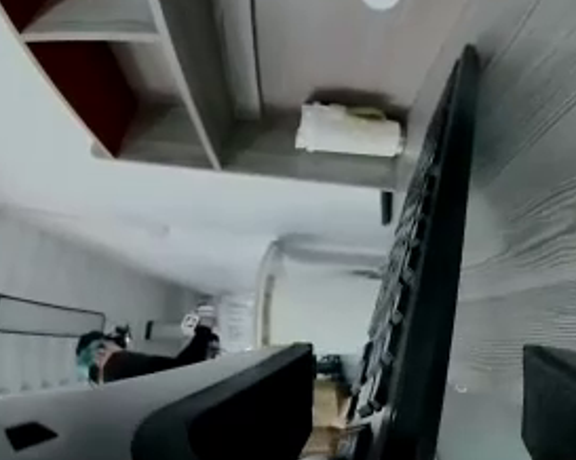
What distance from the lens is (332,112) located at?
0.549 metres

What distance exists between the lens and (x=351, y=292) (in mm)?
1253

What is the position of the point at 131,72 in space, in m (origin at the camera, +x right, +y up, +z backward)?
(-0.309, 0.275, -0.583)

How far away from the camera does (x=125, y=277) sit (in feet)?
10.827

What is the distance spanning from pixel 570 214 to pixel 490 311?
132 millimetres

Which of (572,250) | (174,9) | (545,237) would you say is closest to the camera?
(572,250)

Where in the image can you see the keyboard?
[418,279]

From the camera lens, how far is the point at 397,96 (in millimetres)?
523

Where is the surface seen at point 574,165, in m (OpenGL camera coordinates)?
(0.178, 0.038, -0.145)

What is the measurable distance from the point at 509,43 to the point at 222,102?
461mm

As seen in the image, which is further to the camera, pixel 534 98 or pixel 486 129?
pixel 486 129

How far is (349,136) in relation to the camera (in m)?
0.560

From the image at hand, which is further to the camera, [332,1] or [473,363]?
[332,1]

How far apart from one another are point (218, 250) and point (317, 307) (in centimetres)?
89.4

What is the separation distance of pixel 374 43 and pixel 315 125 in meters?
0.180

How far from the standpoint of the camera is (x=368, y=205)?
1.086m

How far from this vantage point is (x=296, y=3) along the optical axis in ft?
1.259

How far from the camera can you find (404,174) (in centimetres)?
55.2
